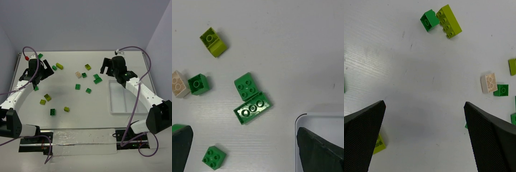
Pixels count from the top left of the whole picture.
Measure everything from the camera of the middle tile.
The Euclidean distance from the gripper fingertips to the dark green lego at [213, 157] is 20cm.
